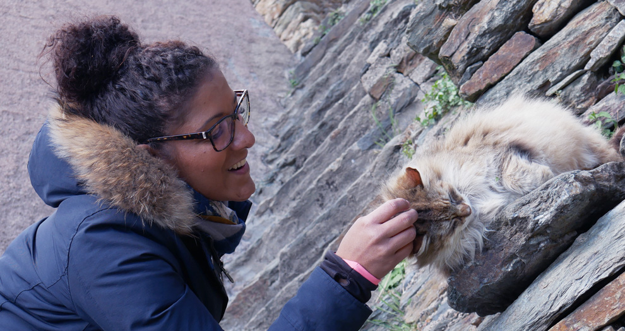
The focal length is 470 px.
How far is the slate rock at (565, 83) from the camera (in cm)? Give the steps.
Opposite edges: (546, 95), (583, 69)
Real size ≈ 30.3 cm
Size in pixels = √((583 - 546)² + (95 - 69)²) = 45 px
Depth = focal length × real size / size in pixels = 470 × 30.3 / 45 = 316.5 cm
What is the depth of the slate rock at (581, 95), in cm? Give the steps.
Opposite edges: (563, 104), (598, 77)
Real size ≈ 29.1 cm
Size in pixels = √((598 - 563)² + (104 - 77)²) = 44 px
Depth = focal length × real size / size in pixels = 470 × 29.1 / 44 = 310.8 cm
